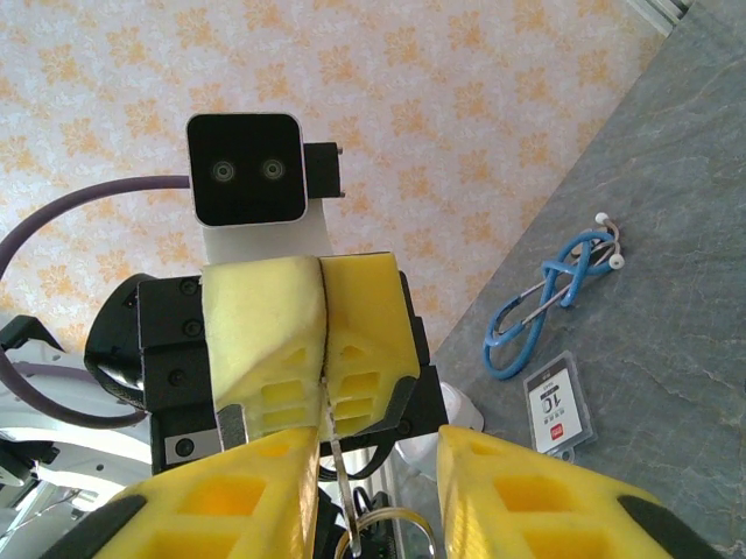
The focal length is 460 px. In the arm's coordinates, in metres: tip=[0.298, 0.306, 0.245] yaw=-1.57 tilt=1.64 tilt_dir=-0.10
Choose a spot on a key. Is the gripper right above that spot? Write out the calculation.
Key: at (335, 433)
Spot straight below the gripper: below the image
Gap right in the image ≈ -0.022 m
Gap up in the image ≈ 0.027 m
Image right, in the arm's axes = (cos(yaw), sin(yaw)) = (cos(-1.57), sin(-1.57)) = (0.001, -1.000)
Image up, in the arm's axes = (-sin(yaw), cos(yaw)) = (1.000, 0.001)
Move = gap right × image right + gap up × image up = -0.022 × (0.001, -1.000) + 0.027 × (1.000, 0.001) = (0.027, 0.022) m
Target = tip + move = (0.298, 0.306) + (0.027, 0.022) = (0.325, 0.328) m
Distance to move = √(0.027² + 0.022²) = 0.035 m
Lined up (within 0.02 m)? 0.035 ≥ 0.02, so no
